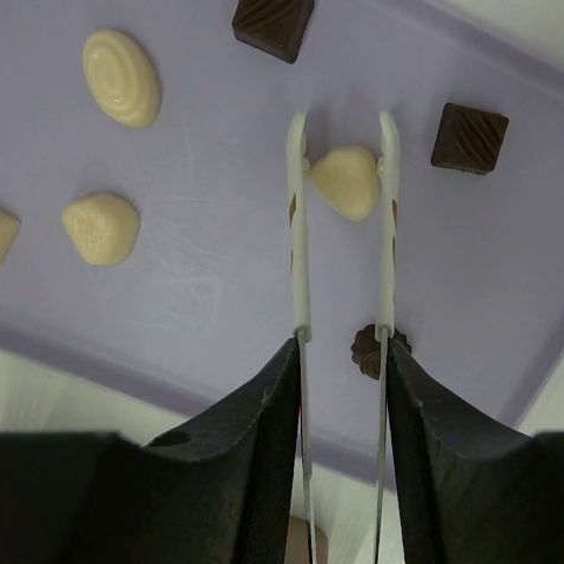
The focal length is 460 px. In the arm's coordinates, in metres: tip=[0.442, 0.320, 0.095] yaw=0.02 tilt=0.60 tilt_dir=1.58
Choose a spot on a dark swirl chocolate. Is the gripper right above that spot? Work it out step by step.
Dark swirl chocolate: pixel (471, 134)
Where the gripper would land: (341, 283)
Error right in the picture: about 0.054 m
Error up in the picture: about 0.068 m
Picture right, in the arm's axes = (cos(yaw), sin(yaw)) = (cos(0.02), sin(0.02)) = (1.000, 0.020)
Picture up, in the arm's axes = (-sin(yaw), cos(yaw)) = (-0.020, 1.000)
Move = error right * picture right + error up * picture up = 0.054 * (1.000, 0.020) + 0.068 * (-0.020, 1.000) = (0.053, 0.069) m
New position = tip + move = (0.442, 0.320) + (0.053, 0.069) = (0.495, 0.389) m
Distance to move = sqrt(0.053^2 + 0.069^2) = 0.087 m
Lined up (within 0.02 m)? 0.087 >= 0.02, so no
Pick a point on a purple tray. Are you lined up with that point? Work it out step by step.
Purple tray: pixel (508, 253)
Where the gripper would land: (341, 283)
Error right in the picture: about 0.080 m
Error up in the picture: about 0.014 m
Picture right, in the arm's axes = (cos(yaw), sin(yaw)) = (cos(0.02), sin(0.02)) = (1.000, 0.020)
Picture up, in the arm's axes = (-sin(yaw), cos(yaw)) = (-0.020, 1.000)
Move = error right * picture right + error up * picture up = 0.080 * (1.000, 0.020) + 0.014 * (-0.020, 1.000) = (0.080, 0.016) m
New position = tip + move = (0.442, 0.320) + (0.080, 0.016) = (0.522, 0.336) m
Distance to move = sqrt(0.080^2 + 0.016^2) = 0.082 m
Lined up (within 0.02 m)? 0.082 >= 0.02, so no
